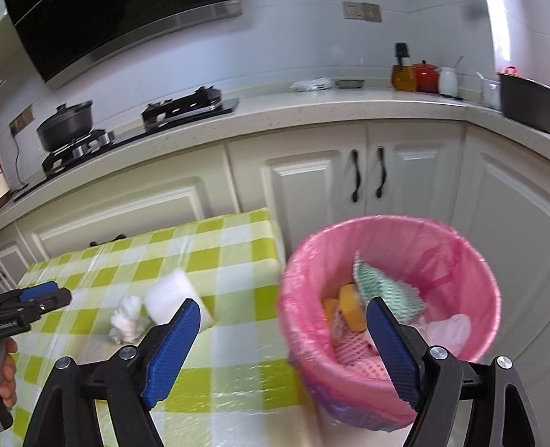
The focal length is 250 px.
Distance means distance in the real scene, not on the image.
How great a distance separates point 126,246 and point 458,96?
1.103 meters

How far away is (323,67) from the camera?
88.2 centimetres

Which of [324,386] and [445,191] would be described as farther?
[445,191]

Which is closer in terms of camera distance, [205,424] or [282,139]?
[205,424]

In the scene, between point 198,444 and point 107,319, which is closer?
point 198,444

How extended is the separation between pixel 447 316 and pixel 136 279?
0.507m

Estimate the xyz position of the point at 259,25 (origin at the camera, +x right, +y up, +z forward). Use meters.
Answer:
(-0.071, 0.792, 0.767)

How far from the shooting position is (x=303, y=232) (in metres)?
0.605

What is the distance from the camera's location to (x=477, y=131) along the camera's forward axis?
435mm

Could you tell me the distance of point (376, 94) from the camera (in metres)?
0.547

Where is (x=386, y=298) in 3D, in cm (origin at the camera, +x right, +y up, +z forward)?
(13.7, -9.1, 27.6)

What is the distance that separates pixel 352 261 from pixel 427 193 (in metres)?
0.405

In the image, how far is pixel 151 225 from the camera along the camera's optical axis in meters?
0.545

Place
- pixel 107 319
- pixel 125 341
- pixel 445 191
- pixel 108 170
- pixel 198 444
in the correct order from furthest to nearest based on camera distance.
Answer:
pixel 445 191
pixel 108 170
pixel 107 319
pixel 125 341
pixel 198 444

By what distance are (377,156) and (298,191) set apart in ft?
0.649

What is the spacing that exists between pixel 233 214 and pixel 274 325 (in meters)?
0.295

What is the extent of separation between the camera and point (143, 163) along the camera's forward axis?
18.22 inches

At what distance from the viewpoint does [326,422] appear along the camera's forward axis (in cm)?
21.1

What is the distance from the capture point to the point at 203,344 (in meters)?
0.272

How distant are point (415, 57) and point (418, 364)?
1246mm

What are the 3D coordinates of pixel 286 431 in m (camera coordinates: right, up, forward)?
(0.009, -0.194, 0.174)

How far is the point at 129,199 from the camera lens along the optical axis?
507mm

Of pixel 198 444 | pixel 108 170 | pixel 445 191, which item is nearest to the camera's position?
pixel 198 444
